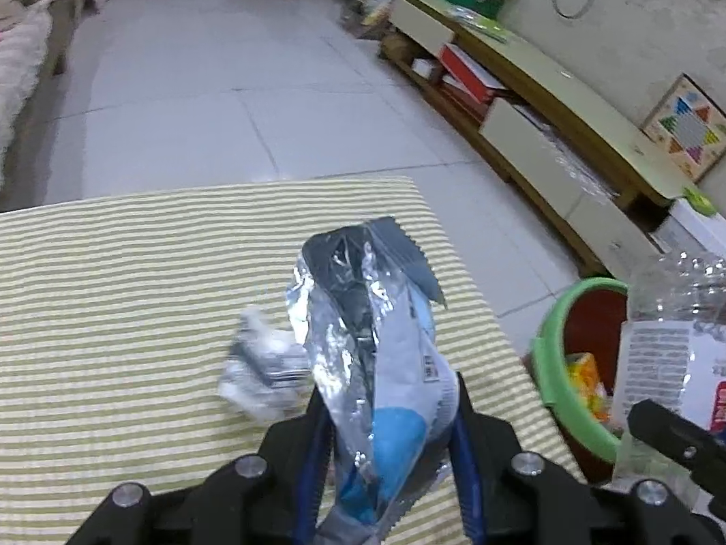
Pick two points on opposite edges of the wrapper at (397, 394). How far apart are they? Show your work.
Real span: about 3.3 cm
Endpoints: (320, 397), (458, 393)
Span in the image = sqrt((458 - 320)^2 + (397 - 393)^2) = 138 px
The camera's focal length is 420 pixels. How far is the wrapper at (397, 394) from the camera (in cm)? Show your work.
Depth = focal length * real span / span in the image = 420 * 3.3 / 138 = 10.0 cm
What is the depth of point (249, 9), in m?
2.065
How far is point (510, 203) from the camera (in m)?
1.417
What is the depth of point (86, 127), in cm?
105.7
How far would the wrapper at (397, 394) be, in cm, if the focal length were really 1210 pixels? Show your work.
Depth = focal length * real span / span in the image = 1210 * 3.3 / 138 = 28.9 cm
